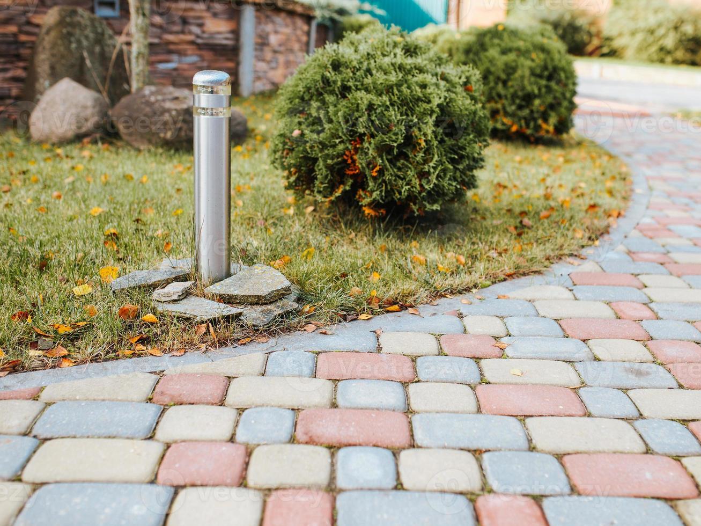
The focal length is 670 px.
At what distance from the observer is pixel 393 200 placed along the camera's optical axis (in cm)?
413

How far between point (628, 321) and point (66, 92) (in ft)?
18.7

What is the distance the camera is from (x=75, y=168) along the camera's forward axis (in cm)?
542

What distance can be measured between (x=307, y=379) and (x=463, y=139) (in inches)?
81.1

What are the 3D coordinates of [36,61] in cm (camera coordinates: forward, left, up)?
(730, 345, 221)

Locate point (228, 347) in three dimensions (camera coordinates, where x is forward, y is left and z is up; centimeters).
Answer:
(268, 49, -34)

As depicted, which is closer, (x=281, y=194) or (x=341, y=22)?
(x=281, y=194)

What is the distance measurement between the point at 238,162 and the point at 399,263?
9.26 feet

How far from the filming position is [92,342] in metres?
2.57

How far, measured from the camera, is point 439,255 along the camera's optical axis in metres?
3.68

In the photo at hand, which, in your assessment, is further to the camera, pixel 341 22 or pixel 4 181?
pixel 341 22

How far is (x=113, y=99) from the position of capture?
7.75 m

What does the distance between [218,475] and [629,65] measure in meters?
20.3

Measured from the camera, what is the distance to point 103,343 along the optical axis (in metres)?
2.59

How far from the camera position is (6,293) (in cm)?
290

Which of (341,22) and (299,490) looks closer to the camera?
(299,490)

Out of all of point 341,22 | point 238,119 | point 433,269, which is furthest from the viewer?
point 341,22

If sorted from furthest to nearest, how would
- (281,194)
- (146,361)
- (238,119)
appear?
(238,119), (281,194), (146,361)

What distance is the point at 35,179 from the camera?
16.3ft

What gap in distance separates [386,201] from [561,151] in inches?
162

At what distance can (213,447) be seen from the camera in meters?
2.01

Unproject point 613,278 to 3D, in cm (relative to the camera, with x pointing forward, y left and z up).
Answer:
(367, -144, -8)

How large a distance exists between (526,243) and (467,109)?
0.87 m
